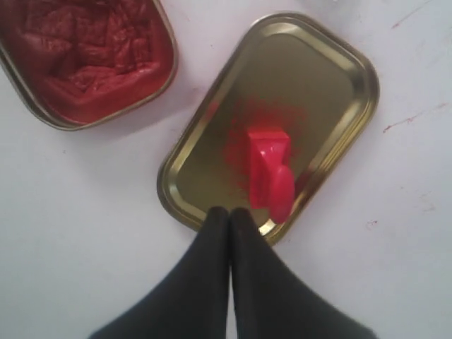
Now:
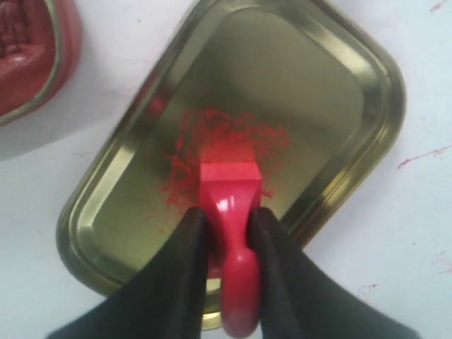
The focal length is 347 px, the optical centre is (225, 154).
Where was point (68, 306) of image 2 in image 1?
[163, 237]
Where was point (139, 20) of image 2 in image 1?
[211, 45]
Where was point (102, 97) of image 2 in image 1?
[188, 93]
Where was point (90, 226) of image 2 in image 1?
[179, 177]
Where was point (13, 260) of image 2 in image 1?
[129, 203]
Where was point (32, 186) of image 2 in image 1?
[144, 151]
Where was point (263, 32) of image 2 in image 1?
[286, 47]
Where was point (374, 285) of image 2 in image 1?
[376, 221]
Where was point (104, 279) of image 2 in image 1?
[188, 214]
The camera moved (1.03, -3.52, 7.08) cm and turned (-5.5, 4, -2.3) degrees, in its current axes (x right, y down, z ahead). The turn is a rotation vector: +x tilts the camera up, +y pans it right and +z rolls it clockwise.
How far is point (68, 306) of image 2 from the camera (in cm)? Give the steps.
Match in image 1: (163, 237)
Lens distortion: small
Without the rotation = (163, 237) rotated by (5.5, -4, 2.3) degrees = (136, 200)
Parallax in y = 200 − 306 = -106 px
Pixels from centre = 200 − 154 = 46 px
Depth = (focal length × move down − pixels from centre × move ahead) / parallax = (347 × (-3.52) − 46 × 7.08) / (-106) = (-1221.44 − 325.68) / (-106) = -1547.12 / (-106) = 14.6 cm
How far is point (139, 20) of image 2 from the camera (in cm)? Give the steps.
Match in image 1: (211, 45)
Lens distortion: small
Without the rotation = (211, 45) rotated by (5.5, -4, 2.3) degrees = (191, 5)
Parallax in x = 191 − 139 = 52 px
Pixels from centre = 191 − 225 = -34 px
Depth = (focal length × move right − pixels from centre × move ahead) / parallax = (347 × 1.03 − (-34) × 7.08) / 52 = (357.41 − (-240.72)) / 52 = 598.13 / 52 = 11.5 cm
